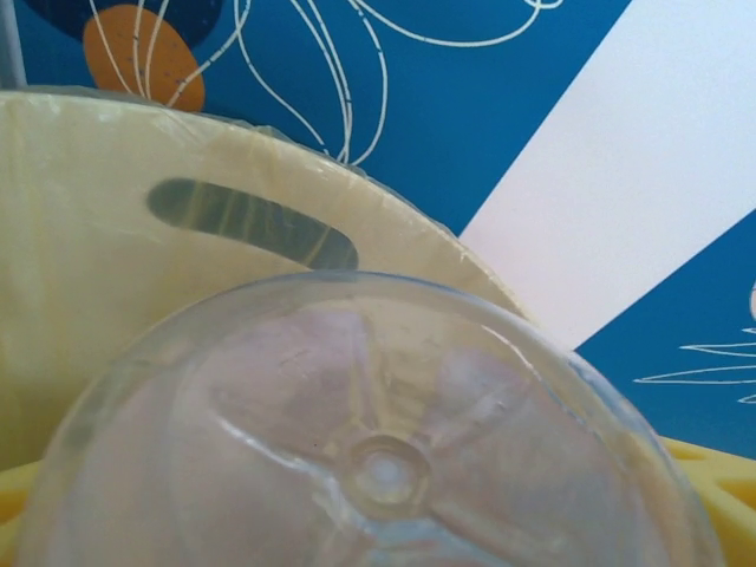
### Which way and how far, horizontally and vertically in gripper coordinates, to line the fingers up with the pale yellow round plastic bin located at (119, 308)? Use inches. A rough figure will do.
left 5 inches, then down 1 inch

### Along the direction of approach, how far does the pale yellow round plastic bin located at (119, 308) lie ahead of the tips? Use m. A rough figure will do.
about 0.11 meters

